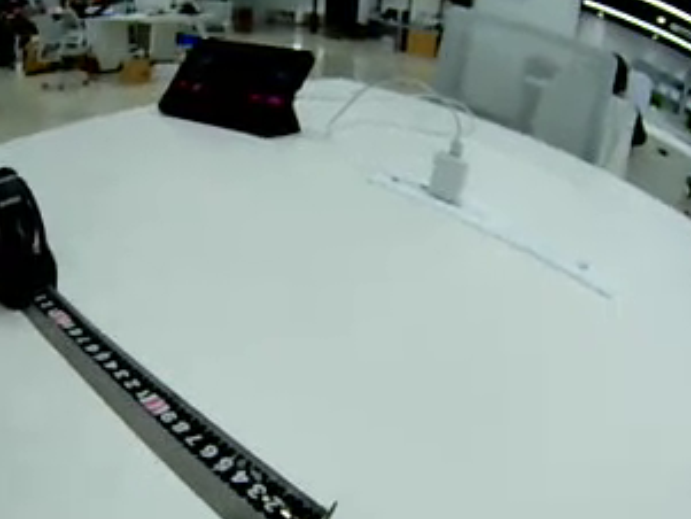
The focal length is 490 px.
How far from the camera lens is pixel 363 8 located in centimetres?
550.6

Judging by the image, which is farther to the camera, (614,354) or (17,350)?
(614,354)

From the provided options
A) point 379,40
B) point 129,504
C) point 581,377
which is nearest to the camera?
point 129,504

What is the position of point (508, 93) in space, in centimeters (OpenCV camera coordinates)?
(40.8, -39.1, 107.5)

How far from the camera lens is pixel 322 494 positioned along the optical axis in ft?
0.661

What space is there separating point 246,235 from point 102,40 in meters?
4.530

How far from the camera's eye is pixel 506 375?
0.969 ft

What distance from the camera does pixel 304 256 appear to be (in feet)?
1.195

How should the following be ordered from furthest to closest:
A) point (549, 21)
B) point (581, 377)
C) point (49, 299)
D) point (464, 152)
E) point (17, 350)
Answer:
point (549, 21), point (464, 152), point (581, 377), point (49, 299), point (17, 350)

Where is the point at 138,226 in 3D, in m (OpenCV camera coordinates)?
(-0.165, -0.029, 0.367)

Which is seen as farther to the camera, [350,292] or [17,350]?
[350,292]

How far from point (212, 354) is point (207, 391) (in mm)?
28

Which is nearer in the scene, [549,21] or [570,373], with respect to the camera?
[570,373]

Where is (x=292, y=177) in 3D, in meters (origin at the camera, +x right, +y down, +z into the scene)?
(-0.051, -0.082, 0.486)

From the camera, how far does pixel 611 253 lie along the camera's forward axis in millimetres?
491

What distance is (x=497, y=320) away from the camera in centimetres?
34.2

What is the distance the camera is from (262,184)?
1.517 feet

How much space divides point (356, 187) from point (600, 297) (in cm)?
26.2

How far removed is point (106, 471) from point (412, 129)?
64.2 cm

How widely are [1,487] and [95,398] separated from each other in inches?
2.78

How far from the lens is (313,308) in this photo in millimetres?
313

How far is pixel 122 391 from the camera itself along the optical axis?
0.215m

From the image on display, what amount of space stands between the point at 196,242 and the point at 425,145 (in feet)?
1.334
